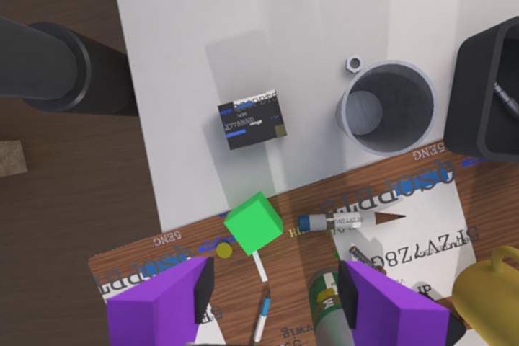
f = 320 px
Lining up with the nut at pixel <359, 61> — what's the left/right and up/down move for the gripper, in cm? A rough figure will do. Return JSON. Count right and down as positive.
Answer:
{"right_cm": 8, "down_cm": -11}
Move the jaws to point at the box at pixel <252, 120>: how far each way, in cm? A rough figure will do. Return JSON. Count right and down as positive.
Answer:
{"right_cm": -3, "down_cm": -5}
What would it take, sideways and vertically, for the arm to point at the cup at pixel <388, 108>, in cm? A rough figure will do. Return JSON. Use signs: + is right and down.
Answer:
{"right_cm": 11, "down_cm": -7}
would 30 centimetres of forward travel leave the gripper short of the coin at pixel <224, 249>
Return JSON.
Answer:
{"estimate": false}
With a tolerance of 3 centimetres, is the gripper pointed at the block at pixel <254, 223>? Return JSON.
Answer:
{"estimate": false}
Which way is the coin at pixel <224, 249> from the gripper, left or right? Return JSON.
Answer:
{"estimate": "left"}
